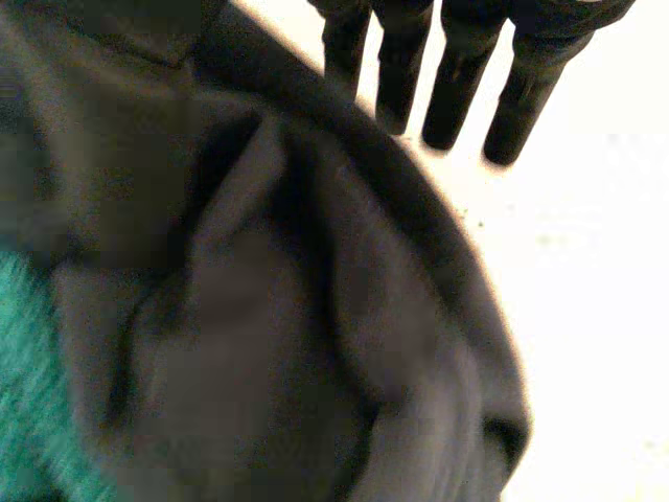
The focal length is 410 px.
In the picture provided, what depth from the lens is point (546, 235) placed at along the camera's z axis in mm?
475

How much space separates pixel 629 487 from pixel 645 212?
0.315 metres

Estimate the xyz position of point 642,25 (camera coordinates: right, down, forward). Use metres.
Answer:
(0.351, -0.250, 0.461)

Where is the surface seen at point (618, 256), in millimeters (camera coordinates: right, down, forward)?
(328, 11, 466)

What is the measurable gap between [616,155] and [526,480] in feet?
1.285

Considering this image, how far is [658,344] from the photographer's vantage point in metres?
0.463

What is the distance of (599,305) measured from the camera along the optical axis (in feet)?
1.540

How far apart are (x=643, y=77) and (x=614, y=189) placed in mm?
130

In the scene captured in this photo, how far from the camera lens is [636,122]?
0.463m

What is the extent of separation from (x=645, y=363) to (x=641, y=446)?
0.095 meters

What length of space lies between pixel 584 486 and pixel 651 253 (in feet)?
0.918

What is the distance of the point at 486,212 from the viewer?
482 millimetres

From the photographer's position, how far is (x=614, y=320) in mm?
468

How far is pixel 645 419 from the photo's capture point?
46.5cm

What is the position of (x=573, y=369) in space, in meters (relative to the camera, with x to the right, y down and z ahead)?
(0.281, 0.142, 0.474)

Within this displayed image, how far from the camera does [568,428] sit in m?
0.475

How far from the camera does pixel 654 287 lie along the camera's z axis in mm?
462

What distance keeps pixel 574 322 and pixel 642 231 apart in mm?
128
